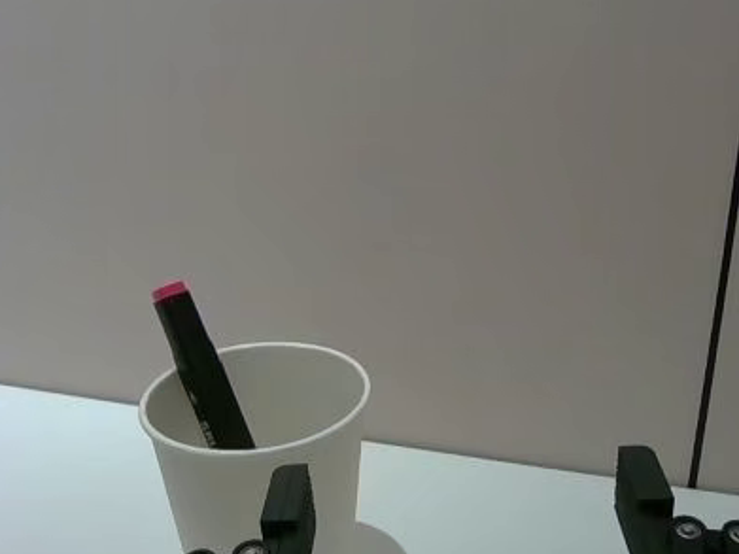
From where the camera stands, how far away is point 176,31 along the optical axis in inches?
16.04

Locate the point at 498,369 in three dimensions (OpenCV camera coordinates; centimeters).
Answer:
(7.4, 5.3, 42.5)

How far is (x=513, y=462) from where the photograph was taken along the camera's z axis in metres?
0.445

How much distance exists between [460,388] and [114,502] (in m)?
0.201

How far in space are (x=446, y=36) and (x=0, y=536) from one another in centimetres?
34.2

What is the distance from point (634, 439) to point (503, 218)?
0.150 metres

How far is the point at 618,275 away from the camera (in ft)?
1.247

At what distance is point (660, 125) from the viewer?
0.344m

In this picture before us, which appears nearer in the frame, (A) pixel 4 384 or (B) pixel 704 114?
(B) pixel 704 114

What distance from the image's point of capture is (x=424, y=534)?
392 millimetres

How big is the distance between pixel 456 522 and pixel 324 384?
0.123 meters

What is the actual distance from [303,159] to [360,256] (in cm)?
6.2

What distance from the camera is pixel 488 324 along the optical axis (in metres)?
0.416

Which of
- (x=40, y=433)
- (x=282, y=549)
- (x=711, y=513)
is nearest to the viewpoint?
(x=282, y=549)

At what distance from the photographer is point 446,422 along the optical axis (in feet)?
1.478

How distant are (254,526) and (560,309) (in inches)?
7.96

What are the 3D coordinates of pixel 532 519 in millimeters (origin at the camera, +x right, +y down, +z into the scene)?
(88, 131, 398)

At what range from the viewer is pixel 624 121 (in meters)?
0.349

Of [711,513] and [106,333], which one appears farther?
[106,333]

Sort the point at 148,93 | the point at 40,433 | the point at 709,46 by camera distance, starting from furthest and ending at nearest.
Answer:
the point at 40,433 → the point at 148,93 → the point at 709,46

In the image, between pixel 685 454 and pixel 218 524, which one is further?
pixel 685 454

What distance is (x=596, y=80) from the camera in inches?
13.62

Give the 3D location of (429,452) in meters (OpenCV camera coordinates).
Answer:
(0.038, 0.108, 0.456)
